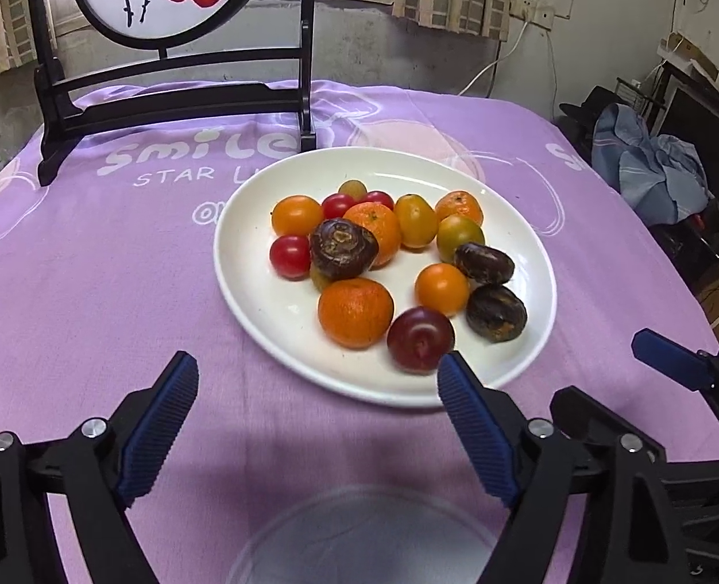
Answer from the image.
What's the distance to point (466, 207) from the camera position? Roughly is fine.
28 cm
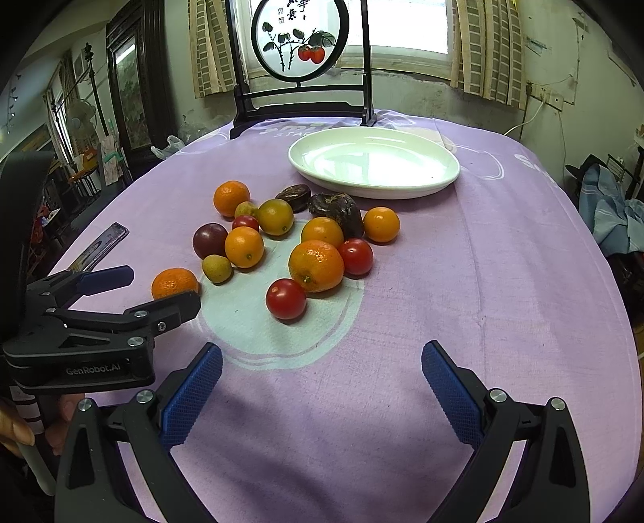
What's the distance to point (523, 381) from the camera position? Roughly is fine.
13 cm
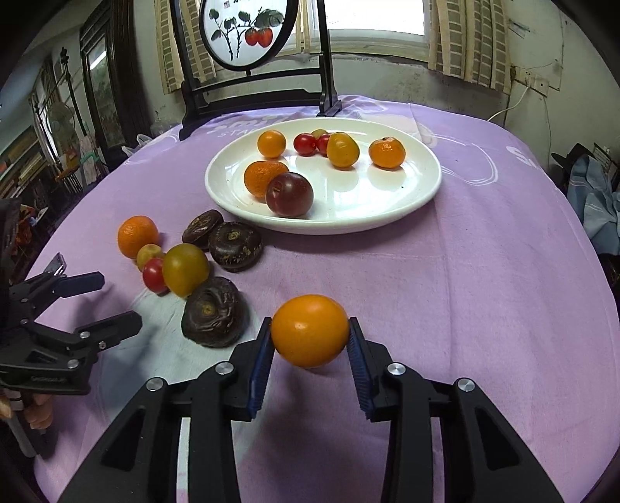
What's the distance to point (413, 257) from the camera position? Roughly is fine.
18 cm
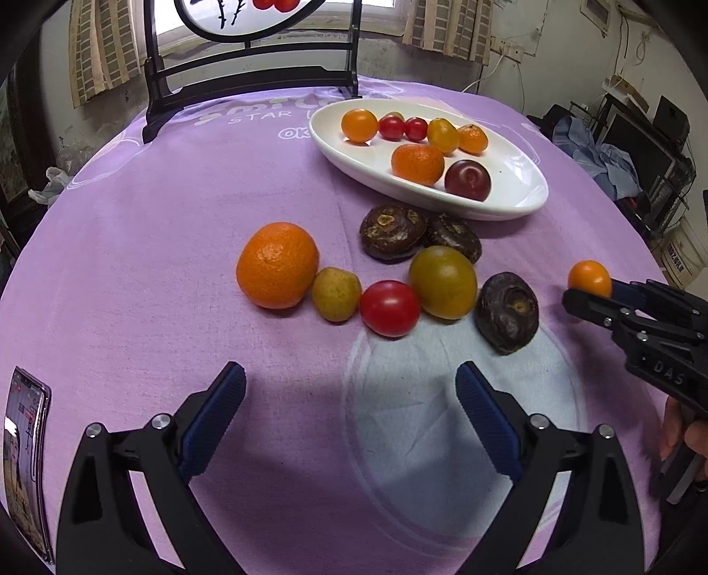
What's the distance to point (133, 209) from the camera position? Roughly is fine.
19 cm
